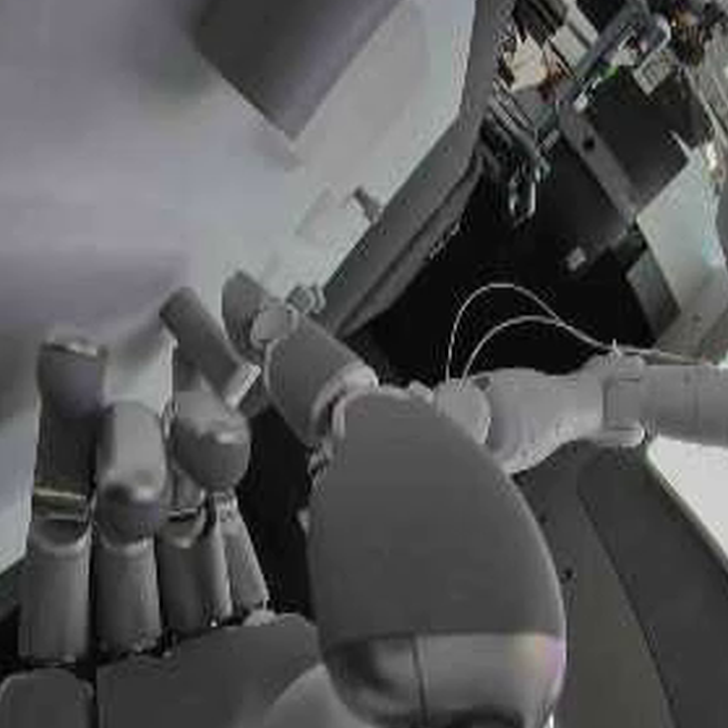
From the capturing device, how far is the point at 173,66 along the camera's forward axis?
6.9 centimetres

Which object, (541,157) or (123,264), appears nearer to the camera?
(123,264)

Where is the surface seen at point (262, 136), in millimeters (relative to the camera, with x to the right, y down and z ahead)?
(-35, -70, 120)

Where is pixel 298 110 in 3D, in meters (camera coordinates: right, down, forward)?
(-0.013, -0.050, 0.077)

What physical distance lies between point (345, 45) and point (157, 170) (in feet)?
0.200

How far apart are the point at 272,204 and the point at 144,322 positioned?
0.076 meters

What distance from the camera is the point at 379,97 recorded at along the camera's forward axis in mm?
164

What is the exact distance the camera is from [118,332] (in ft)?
0.385

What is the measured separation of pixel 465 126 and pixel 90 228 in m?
0.419

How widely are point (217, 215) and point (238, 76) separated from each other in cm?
6.9

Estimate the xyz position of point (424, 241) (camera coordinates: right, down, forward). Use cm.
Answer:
(17.3, -27.1, 96.9)

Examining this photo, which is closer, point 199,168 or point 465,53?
point 199,168

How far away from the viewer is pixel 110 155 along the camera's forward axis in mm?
69

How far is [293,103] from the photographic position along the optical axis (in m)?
0.075

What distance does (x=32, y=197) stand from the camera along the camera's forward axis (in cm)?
5.4

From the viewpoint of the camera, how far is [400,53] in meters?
0.148

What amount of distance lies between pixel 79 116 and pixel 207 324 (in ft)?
0.245

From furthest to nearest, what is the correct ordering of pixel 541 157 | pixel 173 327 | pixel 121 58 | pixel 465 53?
pixel 541 157, pixel 465 53, pixel 173 327, pixel 121 58

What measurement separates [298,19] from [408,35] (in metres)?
0.110

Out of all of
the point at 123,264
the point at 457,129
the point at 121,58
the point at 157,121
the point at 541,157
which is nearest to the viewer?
the point at 121,58

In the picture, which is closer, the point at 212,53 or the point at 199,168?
the point at 212,53

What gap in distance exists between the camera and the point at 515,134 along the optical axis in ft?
3.034

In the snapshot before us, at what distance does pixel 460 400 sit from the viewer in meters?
0.408
